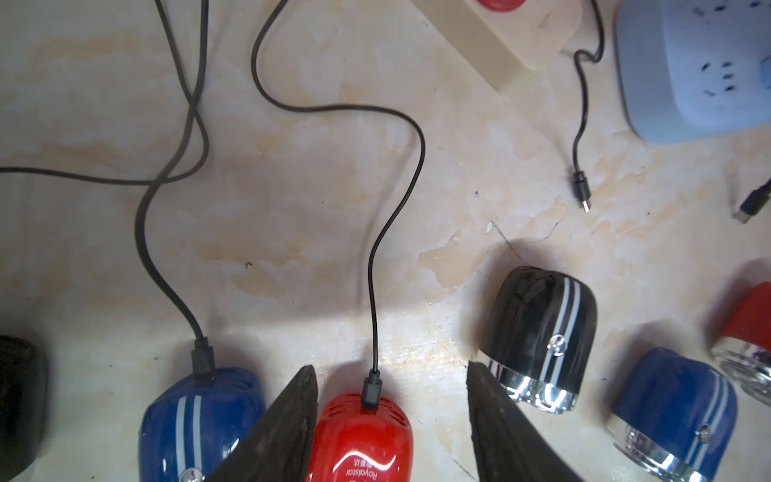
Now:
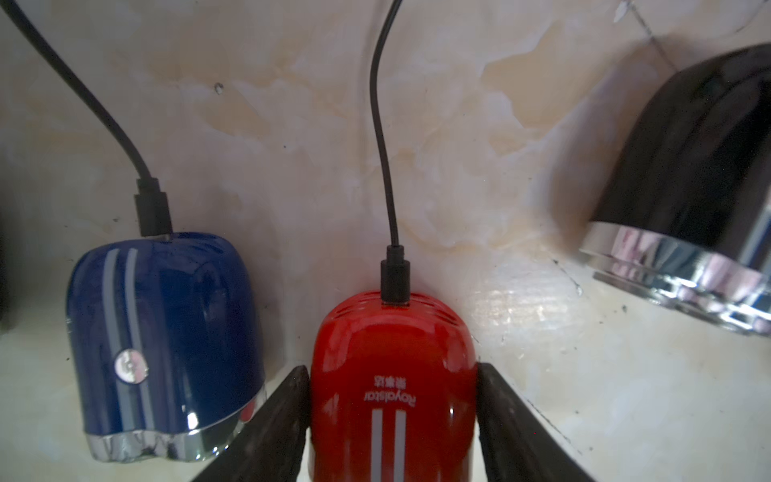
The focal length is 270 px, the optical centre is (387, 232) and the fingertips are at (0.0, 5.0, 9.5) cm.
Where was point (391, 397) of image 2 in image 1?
[362, 473]
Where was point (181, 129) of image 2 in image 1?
[219, 292]
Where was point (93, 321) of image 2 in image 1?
[165, 449]
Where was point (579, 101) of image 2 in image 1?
[472, 273]
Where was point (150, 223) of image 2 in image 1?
[204, 372]
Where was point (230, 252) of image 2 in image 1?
[255, 382]
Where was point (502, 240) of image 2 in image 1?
[433, 355]
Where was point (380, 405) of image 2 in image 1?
[355, 478]
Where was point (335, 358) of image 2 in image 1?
[326, 450]
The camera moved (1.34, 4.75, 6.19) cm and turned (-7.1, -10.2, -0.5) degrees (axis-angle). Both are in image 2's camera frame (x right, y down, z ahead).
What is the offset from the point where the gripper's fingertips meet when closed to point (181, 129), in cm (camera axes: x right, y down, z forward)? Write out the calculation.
In image 1: (219, 292)
Lens distortion: small, but non-square pixels can throw off triangulation
Depth by eye ≈ 10.3 cm
Right of the camera ≈ -7.9 cm
Down from the camera ≈ -3.7 cm
Offset = (right, down, depth) - fingertips = (-7.9, -3.7, 10.3) - (0.0, 5.0, 9.5) = (-7.9, -8.7, 0.8) cm
Between the fingers? no
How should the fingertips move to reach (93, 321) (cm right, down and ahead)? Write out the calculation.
In image 1: (165, 449)
Lens distortion: small
Without the rotation = (165, 449) rotated by (7.1, 10.2, 0.5) degrees = (248, 378)
Shift in x = 248 - 93 = 155 px
Pixels from centre = 248 - 387 = -139 px
Depth = (focal length * move right - pixels from centre * move ahead) / shift = (270 * 1.34 - (-139) * 6.19) / 155 = (361.8 - (-860.41)) / 155 = 1222.21 / 155 = 7.9 cm
Right of the camera = (x - centre x) * depth / focal length = (93 - 387) * 7.9 / 270 = -8.6 cm
Down from the camera = (y - centre y) * depth / focal length = (321 - 232) * 7.9 / 270 = 2.6 cm
Offset = (right, down, depth) - fingertips = (-8.6, 2.6, 7.9) - (0.0, 5.0, 9.5) = (-8.6, -2.4, -1.6) cm
Between the fingers? no
